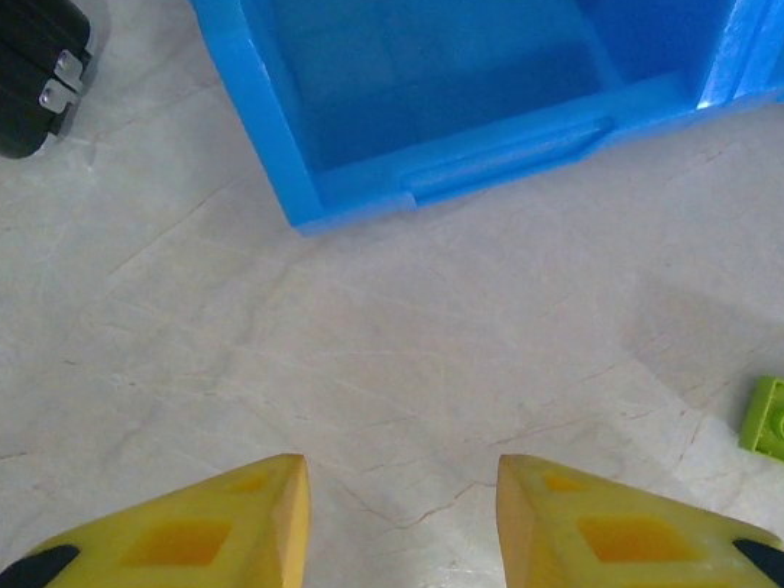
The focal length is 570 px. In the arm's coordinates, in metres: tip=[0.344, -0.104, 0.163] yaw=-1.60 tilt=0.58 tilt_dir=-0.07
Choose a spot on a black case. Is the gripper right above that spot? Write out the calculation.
Black case: pixel (2, 81)
Going straight down, the gripper lands at: (391, 399)
Gap right in the picture ~ -0.131 m
Gap up in the picture ~ 0.110 m
Picture right, in the arm's axes = (cos(yaw), sin(yaw)) = (cos(-1.60), sin(-1.60)) = (-0.029, -1.000)
Picture up, in the arm's axes = (-sin(yaw), cos(yaw)) = (1.000, -0.029)
Move = gap right * picture right + gap up * picture up = -0.131 * (-0.029, -1.000) + 0.110 * (1.000, -0.029) = (0.114, 0.128) m
Target = tip + move = (0.344, -0.104) + (0.114, 0.128) = (0.458, 0.024) m
Distance to move = sqrt(0.114**2 + 0.128**2) = 0.171 m
Lined up (within 0.02 m)? 0.171 >= 0.02, so no
